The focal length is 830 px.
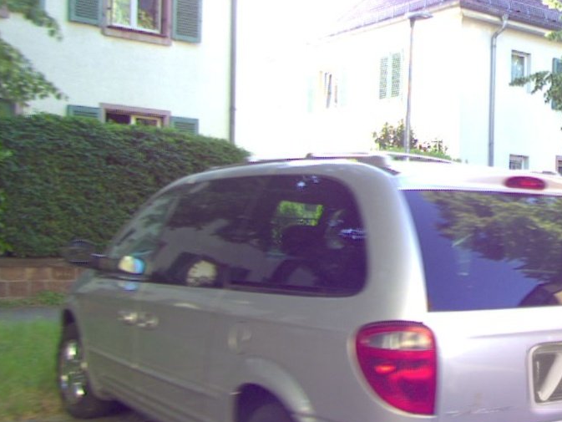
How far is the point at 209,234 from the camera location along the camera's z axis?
440 cm

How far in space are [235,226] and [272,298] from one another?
0.67m

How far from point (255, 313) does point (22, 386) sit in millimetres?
3477

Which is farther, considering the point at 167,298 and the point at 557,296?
the point at 167,298

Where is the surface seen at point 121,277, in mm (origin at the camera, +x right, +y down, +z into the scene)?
(-935, 395, 5307)

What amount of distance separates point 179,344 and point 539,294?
6.73ft

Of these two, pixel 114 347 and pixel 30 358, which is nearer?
pixel 114 347

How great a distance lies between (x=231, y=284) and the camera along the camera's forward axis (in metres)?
4.03

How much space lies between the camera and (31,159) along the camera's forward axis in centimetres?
1167

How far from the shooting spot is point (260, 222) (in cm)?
391

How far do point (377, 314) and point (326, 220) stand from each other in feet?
1.99

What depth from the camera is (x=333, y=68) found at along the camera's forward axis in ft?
84.8

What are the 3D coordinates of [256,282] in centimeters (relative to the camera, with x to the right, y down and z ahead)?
(-9, 31, 378)

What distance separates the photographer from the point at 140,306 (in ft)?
16.2

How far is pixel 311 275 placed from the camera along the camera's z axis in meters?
3.40

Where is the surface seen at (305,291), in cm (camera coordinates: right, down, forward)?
(11, 32, 342)

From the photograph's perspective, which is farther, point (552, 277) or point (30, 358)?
point (30, 358)

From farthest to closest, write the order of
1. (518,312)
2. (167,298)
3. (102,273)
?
1. (102,273)
2. (167,298)
3. (518,312)

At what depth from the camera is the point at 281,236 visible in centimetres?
372

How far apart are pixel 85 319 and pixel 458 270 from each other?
11.5 ft

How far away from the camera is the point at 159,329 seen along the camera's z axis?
461cm

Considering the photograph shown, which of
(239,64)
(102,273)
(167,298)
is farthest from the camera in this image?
(239,64)

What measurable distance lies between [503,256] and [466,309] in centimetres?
25
